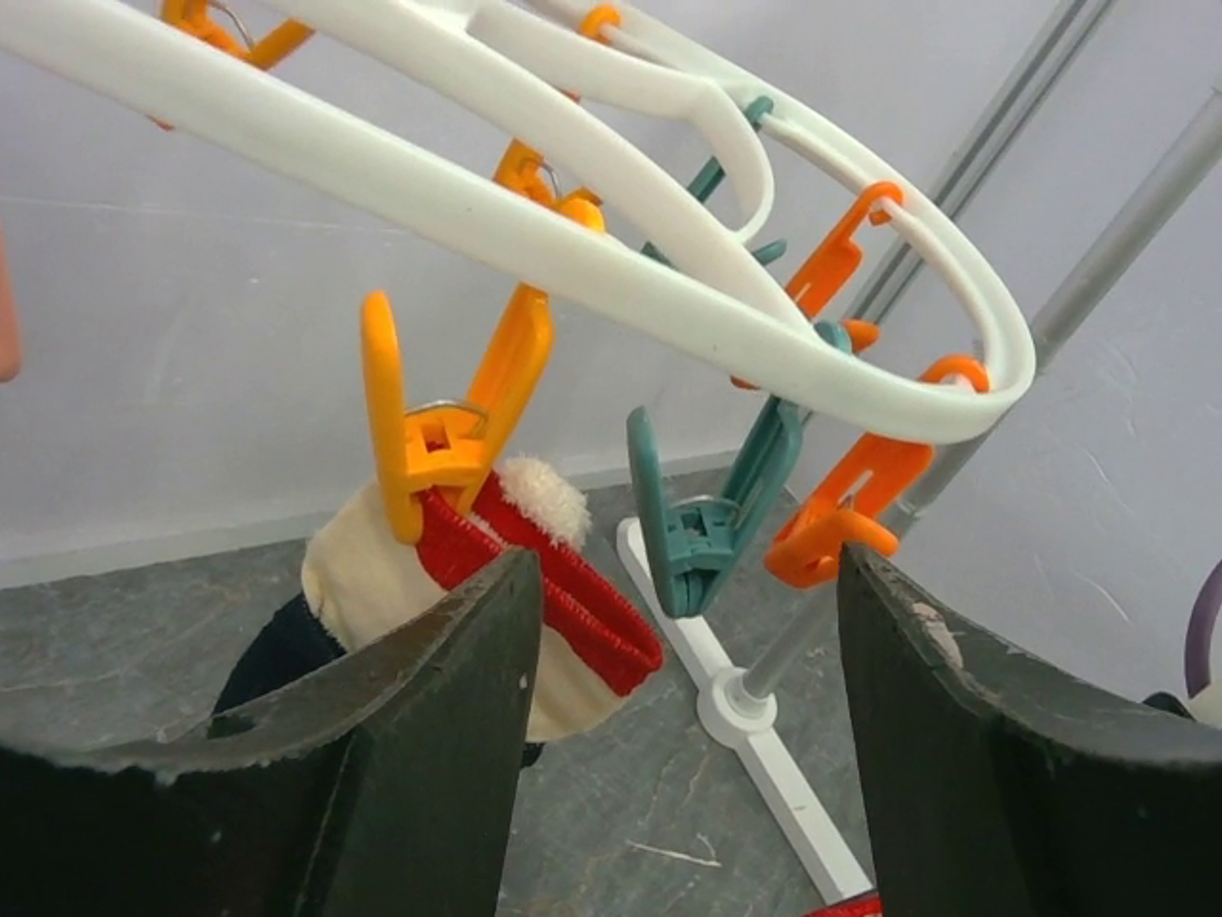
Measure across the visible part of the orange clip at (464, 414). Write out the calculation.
True size ≈ 2.6 cm
Edge pixels: (368, 418), (523, 412)
Size in pixels = √((523 − 368)² + (418 − 412)²) = 155 px
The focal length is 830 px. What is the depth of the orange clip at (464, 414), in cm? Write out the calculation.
Depth = focal length × true size ÷ size in pixels = 830 × 2.6 ÷ 155 = 13.9 cm
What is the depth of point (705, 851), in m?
0.560
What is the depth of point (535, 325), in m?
0.143
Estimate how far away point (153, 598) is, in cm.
50.9
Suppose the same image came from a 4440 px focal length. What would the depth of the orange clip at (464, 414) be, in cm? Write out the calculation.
Depth = focal length × true size ÷ size in pixels = 4440 × 2.6 ÷ 155 = 74.5 cm
